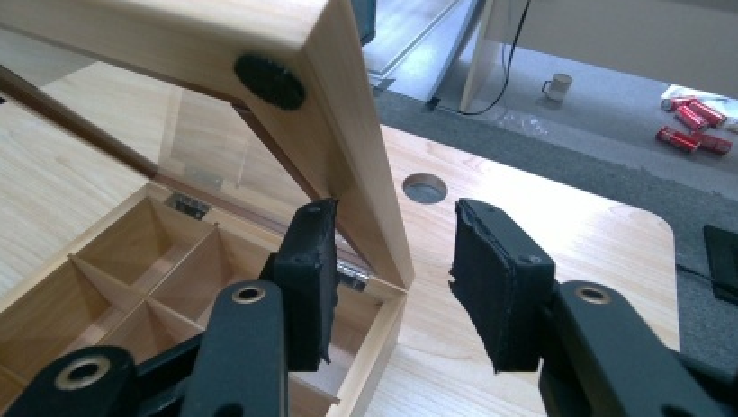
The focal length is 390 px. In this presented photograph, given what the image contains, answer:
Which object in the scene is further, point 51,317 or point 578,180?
point 578,180

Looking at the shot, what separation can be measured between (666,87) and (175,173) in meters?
2.443

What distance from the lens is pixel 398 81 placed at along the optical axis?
6.193 ft

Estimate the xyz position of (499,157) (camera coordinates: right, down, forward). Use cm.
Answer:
(50.7, -20.0, 152.5)

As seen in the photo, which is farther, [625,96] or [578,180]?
[625,96]

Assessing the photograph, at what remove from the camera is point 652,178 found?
1493 millimetres

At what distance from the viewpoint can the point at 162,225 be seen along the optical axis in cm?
33.1

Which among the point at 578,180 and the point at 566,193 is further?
the point at 578,180

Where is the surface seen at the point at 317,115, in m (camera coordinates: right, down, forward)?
(-0.010, -0.018, 0.076)

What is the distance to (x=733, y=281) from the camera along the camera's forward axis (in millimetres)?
1170

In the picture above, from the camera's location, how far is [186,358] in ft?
0.211

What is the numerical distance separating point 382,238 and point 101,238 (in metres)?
0.230

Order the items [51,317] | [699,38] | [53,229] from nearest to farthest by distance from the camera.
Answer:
[51,317] → [53,229] → [699,38]

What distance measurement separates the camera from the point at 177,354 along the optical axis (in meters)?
0.064

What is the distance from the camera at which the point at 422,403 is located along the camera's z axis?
0.281 meters

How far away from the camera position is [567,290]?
7.0 cm

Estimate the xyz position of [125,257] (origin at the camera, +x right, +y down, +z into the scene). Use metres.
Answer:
(-0.195, 0.040, 0.309)

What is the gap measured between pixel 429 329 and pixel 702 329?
1.167 metres

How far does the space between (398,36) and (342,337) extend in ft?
7.259

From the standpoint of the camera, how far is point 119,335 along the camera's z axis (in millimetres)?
235

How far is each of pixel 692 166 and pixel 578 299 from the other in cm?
195.7

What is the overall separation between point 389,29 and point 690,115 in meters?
1.558

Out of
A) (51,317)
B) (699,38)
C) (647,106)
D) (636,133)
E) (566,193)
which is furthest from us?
(647,106)
